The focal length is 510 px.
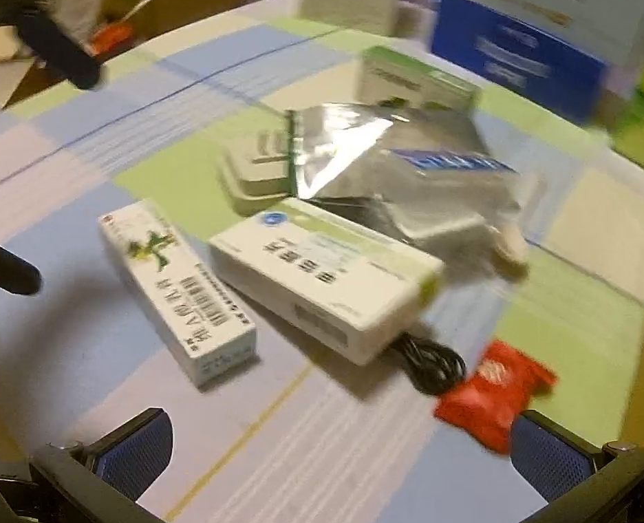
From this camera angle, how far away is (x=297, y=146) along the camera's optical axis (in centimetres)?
36.5

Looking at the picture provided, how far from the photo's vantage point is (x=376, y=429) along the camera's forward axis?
10.03 inches

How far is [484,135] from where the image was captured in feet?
1.604

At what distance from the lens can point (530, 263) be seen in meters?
0.363

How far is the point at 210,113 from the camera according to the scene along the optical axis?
452 mm

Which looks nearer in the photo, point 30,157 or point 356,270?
point 356,270

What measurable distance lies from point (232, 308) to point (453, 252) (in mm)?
148

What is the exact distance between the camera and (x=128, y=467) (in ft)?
0.322

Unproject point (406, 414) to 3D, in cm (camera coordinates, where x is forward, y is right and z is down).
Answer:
(26.3, 4.5, 8.1)

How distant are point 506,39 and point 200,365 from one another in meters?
0.516

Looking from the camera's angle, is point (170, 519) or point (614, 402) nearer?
point (170, 519)

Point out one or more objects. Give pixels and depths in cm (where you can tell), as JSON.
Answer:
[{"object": "red packet", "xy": [495, 393], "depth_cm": 25.4}, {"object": "black cable", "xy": [433, 365]}]

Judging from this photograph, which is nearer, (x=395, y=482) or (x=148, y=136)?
(x=395, y=482)

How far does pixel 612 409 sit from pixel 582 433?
0.113 ft

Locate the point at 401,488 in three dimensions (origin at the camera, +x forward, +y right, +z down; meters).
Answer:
(0.232, 0.038, 0.109)

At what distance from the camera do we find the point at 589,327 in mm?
326

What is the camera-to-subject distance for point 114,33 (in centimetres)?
103.5

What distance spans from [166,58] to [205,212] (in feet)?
0.898
